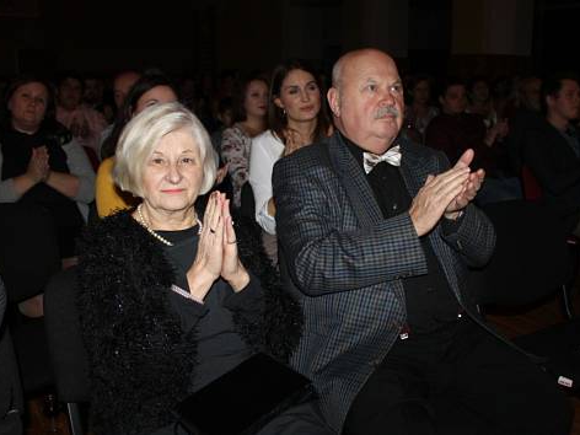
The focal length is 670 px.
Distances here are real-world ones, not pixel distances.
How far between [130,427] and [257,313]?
1.54 feet

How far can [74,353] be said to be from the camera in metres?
1.95

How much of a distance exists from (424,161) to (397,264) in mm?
613

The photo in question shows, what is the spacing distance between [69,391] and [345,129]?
123 centimetres

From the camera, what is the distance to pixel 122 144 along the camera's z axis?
2044mm

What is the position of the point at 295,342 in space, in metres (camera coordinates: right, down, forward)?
(0.02, 0.38, 2.07)

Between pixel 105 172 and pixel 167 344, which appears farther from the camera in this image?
pixel 105 172

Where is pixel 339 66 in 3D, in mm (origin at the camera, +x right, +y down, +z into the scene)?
(173, -524, 2347)

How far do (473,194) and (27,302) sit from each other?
2.01m

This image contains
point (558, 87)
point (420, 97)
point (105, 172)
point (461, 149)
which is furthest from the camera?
point (420, 97)

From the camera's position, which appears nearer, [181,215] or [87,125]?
[181,215]

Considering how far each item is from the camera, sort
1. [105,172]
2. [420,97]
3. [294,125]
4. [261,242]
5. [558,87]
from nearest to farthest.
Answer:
[261,242] < [105,172] < [294,125] < [558,87] < [420,97]

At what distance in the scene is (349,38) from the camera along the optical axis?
12791mm

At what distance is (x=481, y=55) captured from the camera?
33.9 ft

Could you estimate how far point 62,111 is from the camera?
602 centimetres

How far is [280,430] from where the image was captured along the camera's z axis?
188 cm

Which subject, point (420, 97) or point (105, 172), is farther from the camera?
point (420, 97)

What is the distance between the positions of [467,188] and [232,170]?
214 cm

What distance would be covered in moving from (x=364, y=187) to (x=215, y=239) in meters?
0.60

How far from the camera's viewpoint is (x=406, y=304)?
2.15 meters

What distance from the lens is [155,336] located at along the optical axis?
183 centimetres

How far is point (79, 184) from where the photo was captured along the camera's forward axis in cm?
366

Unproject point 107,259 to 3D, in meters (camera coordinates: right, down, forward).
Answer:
(-0.51, 0.12, 1.89)
